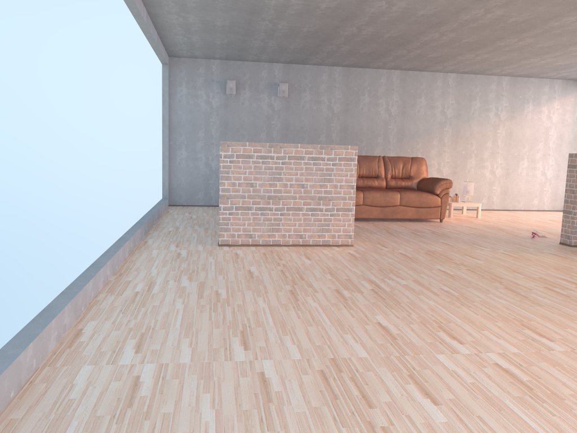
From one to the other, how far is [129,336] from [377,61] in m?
6.68

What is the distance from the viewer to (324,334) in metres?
2.70

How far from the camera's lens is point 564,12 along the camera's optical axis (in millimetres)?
5089

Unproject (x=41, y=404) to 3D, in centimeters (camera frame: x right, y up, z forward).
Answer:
(-93, -71, 188)

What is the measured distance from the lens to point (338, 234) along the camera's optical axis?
5.26 metres

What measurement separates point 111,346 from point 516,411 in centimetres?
183

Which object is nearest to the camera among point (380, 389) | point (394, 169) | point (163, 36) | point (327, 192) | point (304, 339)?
point (380, 389)

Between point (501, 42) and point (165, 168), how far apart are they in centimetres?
538

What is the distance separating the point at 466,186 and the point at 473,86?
2.06 meters

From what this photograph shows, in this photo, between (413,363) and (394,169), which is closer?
(413,363)

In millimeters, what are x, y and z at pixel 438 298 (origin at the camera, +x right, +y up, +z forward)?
(1036, -566, 3448)

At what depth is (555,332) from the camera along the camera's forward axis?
284 centimetres

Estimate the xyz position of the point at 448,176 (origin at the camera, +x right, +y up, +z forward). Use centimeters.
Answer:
(296, 74, 923)

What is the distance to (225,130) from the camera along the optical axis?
853cm

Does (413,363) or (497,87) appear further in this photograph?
(497,87)

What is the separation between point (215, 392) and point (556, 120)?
31.0 ft

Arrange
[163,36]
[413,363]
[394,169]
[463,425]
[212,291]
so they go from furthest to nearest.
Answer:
1. [394,169]
2. [163,36]
3. [212,291]
4. [413,363]
5. [463,425]

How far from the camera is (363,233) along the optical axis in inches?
245

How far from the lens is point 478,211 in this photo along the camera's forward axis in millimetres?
8195

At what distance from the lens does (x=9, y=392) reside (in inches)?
74.3

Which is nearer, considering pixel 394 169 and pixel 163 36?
pixel 163 36

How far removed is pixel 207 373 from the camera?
2180 mm

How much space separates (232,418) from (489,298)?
2.32 meters
